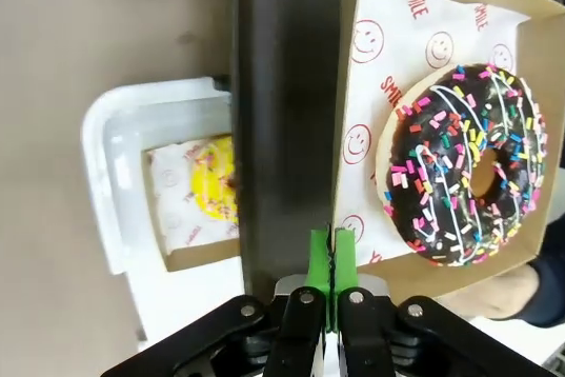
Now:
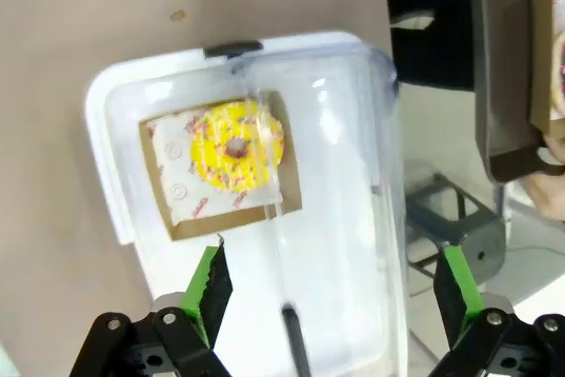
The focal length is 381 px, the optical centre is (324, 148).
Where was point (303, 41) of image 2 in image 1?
hidden
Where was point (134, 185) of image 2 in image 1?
[127, 213]
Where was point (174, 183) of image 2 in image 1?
[168, 212]
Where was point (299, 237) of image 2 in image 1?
hidden
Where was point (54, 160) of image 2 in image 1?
[41, 182]
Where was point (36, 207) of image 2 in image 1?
[19, 230]
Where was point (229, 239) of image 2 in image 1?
[220, 266]
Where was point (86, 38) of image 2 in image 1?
[84, 53]
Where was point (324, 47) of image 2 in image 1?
hidden
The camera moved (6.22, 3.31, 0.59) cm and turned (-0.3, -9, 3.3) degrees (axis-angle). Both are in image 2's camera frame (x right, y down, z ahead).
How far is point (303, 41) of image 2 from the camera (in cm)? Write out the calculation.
In image 1: hidden, so can't triangulate
Estimated depth: about 37.8 cm
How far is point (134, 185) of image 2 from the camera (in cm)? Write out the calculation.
In image 1: (127, 213)
Lens distortion: too large to triangulate
Estimated depth: about 36.1 cm
